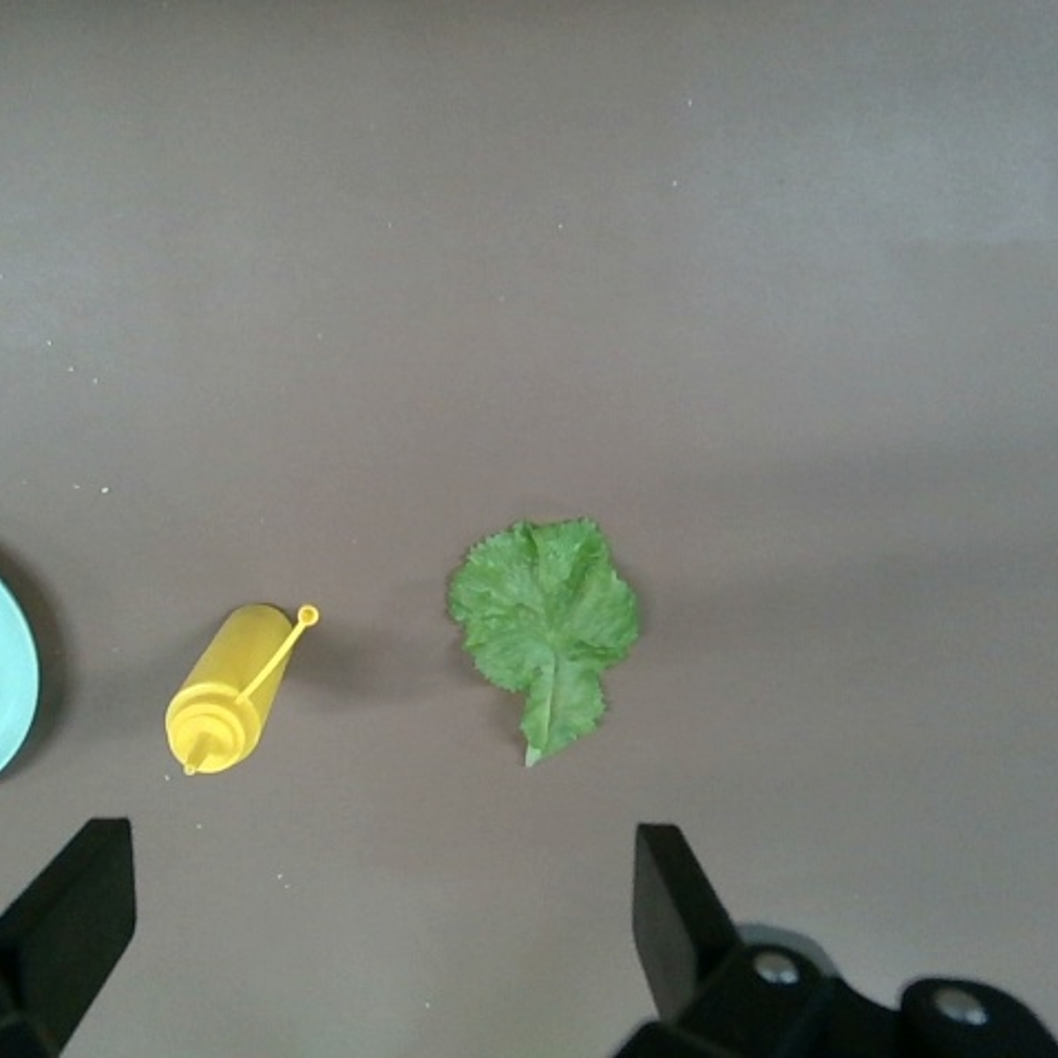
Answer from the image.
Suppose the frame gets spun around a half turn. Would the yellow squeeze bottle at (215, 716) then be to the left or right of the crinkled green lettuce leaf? right
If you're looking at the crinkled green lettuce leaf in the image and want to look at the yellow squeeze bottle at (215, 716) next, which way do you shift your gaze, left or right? left
